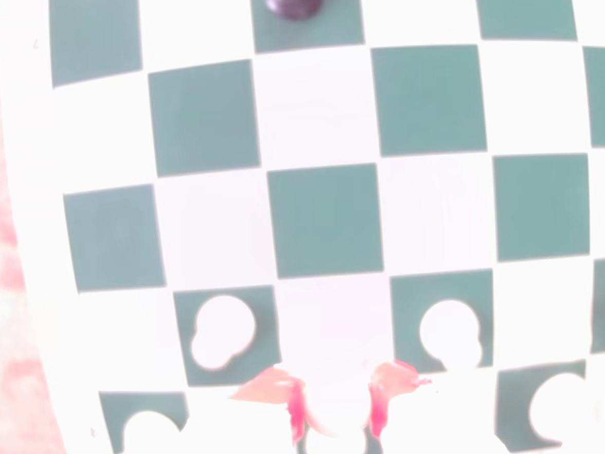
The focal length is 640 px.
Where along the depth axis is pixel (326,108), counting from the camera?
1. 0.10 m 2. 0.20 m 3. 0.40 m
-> 2
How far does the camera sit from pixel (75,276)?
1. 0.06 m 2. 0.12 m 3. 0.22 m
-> 3
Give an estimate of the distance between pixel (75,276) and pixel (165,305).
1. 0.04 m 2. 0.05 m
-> 1
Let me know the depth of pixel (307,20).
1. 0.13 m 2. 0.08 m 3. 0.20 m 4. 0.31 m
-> 3
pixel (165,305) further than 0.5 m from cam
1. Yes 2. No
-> 2
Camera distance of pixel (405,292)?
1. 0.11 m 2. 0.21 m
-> 2
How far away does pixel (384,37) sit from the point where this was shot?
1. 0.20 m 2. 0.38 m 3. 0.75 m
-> 1
